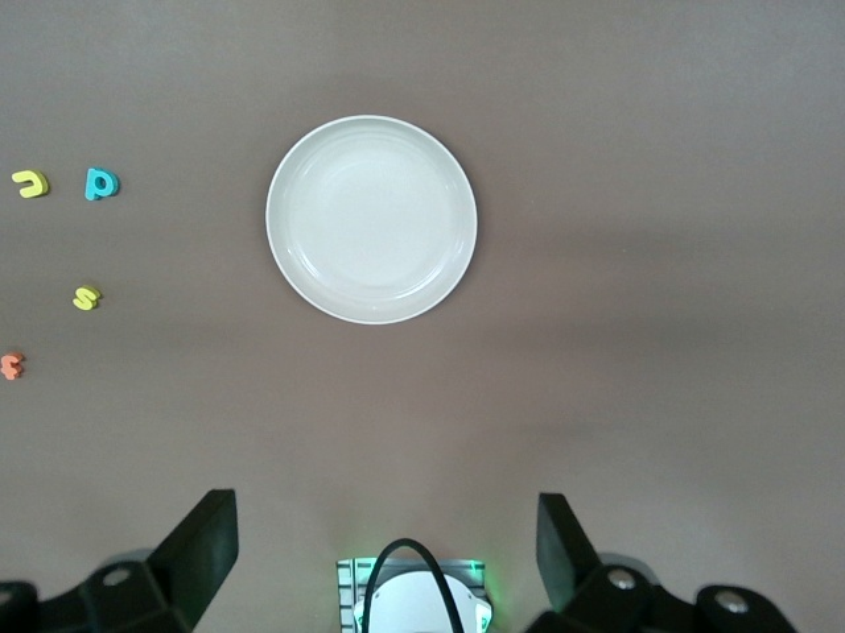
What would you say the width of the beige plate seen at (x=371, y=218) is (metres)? 0.201
